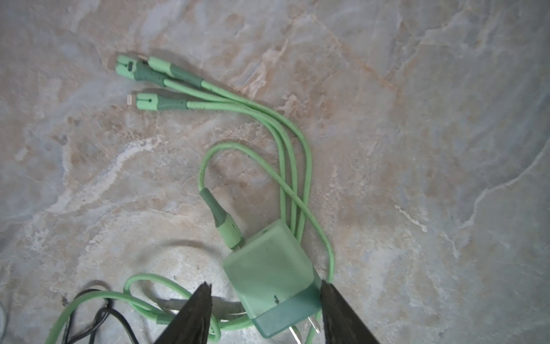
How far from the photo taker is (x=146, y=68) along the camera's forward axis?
117 millimetres

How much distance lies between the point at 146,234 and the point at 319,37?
16.5 cm

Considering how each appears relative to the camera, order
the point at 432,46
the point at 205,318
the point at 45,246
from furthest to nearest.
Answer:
the point at 45,246, the point at 432,46, the point at 205,318

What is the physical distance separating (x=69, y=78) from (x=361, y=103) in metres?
0.188

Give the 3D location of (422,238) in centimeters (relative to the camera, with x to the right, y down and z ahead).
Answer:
(10.5, 3.3, 12.8)

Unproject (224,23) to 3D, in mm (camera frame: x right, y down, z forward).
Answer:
(-25, -93, 119)

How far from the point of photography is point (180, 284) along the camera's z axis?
0.450 ft

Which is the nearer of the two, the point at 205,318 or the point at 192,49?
the point at 205,318

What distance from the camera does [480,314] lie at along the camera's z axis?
0.132 meters

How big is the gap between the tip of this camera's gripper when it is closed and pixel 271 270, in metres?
0.012

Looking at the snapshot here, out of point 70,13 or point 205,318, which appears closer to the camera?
point 205,318

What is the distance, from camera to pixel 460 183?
4.87 inches

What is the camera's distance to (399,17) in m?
0.115

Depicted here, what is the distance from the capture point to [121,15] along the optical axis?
121 millimetres

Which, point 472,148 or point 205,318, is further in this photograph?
point 472,148

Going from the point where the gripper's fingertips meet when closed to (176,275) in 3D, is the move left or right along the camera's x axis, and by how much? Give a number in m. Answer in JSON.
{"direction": "left", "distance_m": 0.062}

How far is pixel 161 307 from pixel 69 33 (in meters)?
0.181

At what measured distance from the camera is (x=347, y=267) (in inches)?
5.19

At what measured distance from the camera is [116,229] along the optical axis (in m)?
0.135

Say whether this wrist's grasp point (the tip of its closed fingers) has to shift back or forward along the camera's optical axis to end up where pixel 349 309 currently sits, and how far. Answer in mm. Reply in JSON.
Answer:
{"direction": "back", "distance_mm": 21}

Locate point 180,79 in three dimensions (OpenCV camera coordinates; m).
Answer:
(-0.052, -0.061, 0.119)

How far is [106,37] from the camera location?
122 mm

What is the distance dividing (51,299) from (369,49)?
0.273m

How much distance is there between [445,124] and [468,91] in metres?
0.022

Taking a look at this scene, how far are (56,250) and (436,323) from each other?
274 millimetres

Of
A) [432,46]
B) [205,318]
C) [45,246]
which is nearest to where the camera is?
[205,318]

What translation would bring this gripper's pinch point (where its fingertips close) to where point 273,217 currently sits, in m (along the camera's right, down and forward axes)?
(0.007, -0.030, 0.036)
